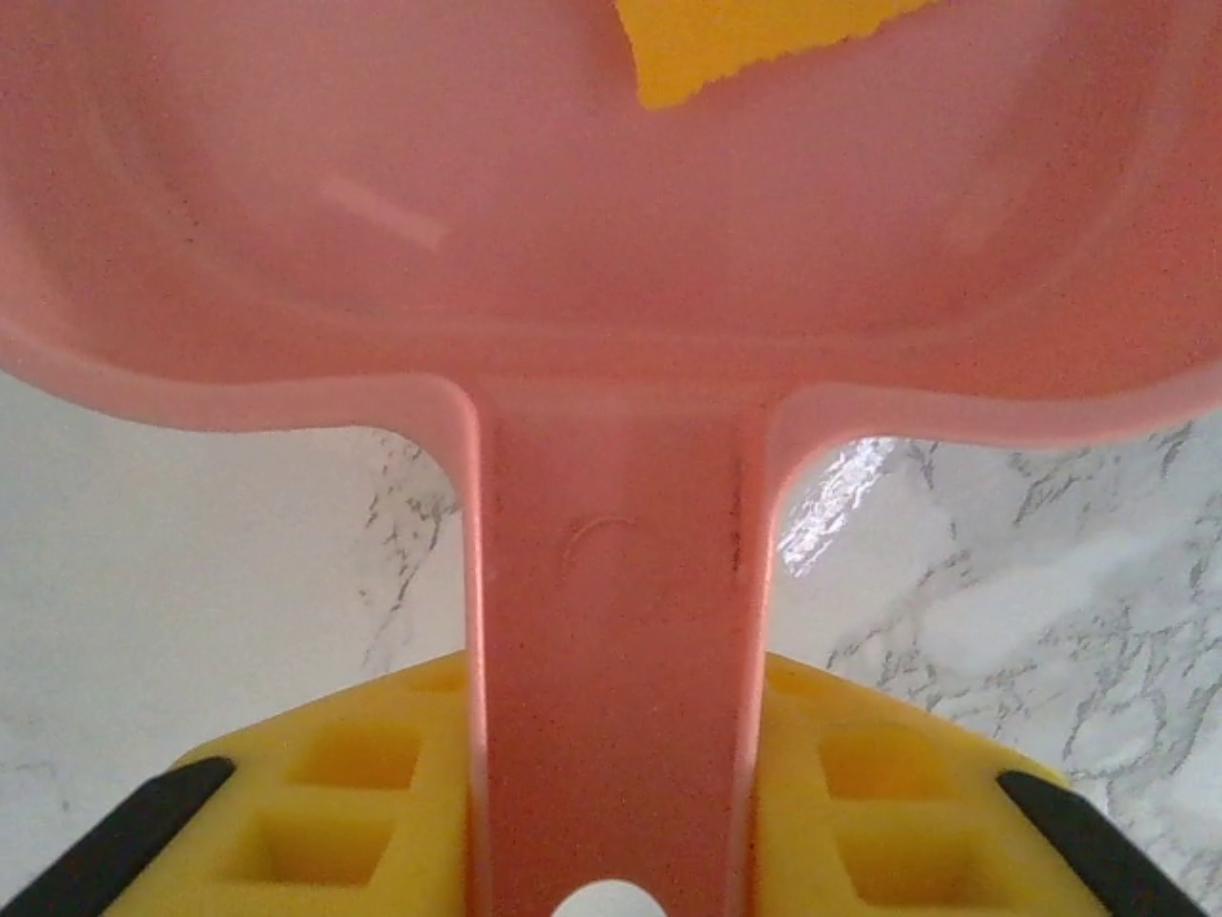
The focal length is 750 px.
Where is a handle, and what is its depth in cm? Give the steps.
Pixel: (617, 533)
Opposite edges: (614, 877), (620, 388)
Apparent span = sqrt((620 - 614)^2 + (877 - 388)^2) = 489 px
Physical span ≈ 4.2 cm
Distance from the camera = focal length * physical span / apparent span = 750 * 4.2 / 489 = 6.4 cm
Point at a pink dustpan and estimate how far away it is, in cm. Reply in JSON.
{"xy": [413, 218], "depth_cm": 9.4}
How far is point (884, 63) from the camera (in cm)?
9.1
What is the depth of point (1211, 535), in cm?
12.5
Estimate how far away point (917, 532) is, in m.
0.123
